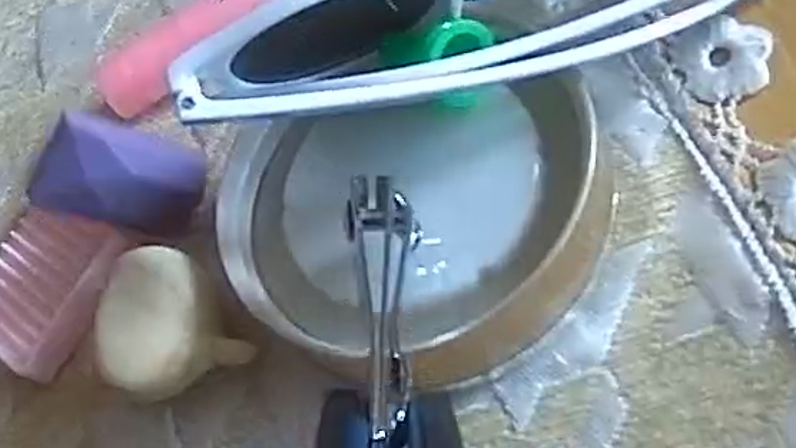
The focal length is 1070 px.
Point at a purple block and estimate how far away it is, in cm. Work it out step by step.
Position in the image: (98, 168)
Endpoints: (105, 222), (133, 126)
Size in the image = √((133 − 105)² + (222 − 126)²) = 100 px
Physical size ≈ 2.3 cm
Distance = focal length × physical size / size in the image = 1070 × 2.3 / 100 = 24.6 cm
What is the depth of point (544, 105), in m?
0.195
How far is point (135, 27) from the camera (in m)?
0.285
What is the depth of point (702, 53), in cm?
21.0
